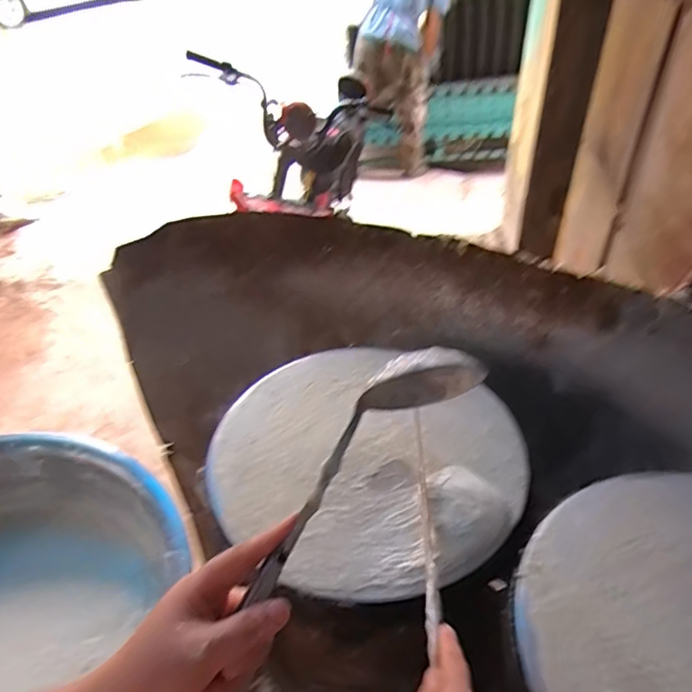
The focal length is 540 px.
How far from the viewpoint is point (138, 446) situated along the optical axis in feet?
6.16

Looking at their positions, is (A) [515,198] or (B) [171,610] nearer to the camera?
(B) [171,610]

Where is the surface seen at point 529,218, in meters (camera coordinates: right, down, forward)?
(0.756, -0.527, 2.227)

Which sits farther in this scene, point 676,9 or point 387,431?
point 676,9

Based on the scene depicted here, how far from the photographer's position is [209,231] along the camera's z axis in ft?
3.04

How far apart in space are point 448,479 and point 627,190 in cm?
114.0

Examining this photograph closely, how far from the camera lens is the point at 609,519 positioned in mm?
562

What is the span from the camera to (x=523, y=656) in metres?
0.48

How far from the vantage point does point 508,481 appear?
610 millimetres

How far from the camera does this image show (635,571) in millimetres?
525

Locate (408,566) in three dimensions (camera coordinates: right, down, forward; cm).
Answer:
(6.3, 22.0, 54.0)

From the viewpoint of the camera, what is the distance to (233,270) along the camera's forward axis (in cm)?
96.7

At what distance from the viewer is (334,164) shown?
218.4 cm

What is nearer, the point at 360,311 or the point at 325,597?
the point at 325,597

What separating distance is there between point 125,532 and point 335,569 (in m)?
0.46

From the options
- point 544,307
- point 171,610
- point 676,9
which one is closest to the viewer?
point 171,610

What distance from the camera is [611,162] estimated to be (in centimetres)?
154.0

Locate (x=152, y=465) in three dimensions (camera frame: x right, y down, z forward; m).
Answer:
(-0.669, 0.413, 1.870)

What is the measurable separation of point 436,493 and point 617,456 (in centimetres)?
20.4

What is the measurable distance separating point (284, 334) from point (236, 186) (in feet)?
1.98

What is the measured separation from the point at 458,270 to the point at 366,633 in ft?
1.69

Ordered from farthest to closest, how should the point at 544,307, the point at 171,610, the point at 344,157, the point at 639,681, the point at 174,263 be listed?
the point at 344,157, the point at 174,263, the point at 544,307, the point at 639,681, the point at 171,610

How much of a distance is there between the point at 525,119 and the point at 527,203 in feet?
1.08
